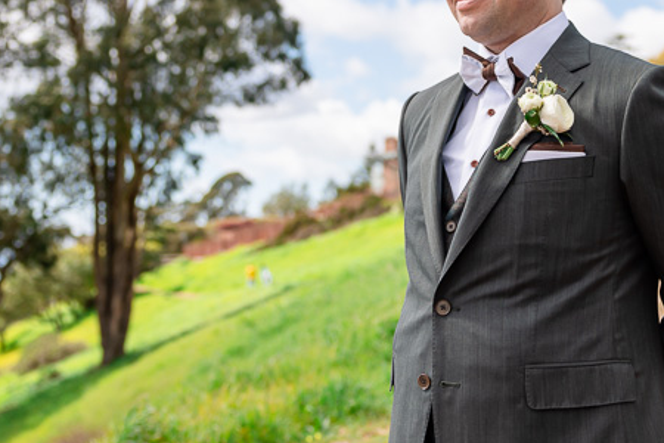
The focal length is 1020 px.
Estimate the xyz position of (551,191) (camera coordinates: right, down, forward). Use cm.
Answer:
(45, -6, 206)

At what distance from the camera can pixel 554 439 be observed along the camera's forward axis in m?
2.06

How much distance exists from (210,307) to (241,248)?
15689 millimetres

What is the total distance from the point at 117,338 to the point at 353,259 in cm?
1086

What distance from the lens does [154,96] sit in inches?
916

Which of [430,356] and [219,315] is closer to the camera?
[430,356]

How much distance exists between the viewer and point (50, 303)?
34.4 m

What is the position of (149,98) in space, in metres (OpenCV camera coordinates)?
(-4.01, -2.78, 23.31)

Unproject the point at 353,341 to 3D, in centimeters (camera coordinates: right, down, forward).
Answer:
(26, 133, 1162)

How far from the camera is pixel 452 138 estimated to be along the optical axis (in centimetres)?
237

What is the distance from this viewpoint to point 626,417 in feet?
6.70

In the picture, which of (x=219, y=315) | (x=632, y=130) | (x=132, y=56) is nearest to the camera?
(x=632, y=130)

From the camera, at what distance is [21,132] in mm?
22791

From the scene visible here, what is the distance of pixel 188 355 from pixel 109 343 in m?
5.07

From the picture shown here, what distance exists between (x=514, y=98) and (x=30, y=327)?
169ft

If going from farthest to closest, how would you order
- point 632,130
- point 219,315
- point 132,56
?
point 219,315
point 132,56
point 632,130

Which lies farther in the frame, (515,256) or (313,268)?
(313,268)

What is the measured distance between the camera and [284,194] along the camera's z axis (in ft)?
185

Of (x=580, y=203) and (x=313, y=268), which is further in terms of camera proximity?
(x=313, y=268)

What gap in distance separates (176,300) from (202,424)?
1614 inches

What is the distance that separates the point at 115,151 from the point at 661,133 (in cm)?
2374

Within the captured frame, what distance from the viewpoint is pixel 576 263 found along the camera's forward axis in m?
2.05

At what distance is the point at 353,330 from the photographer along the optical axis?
1245 centimetres
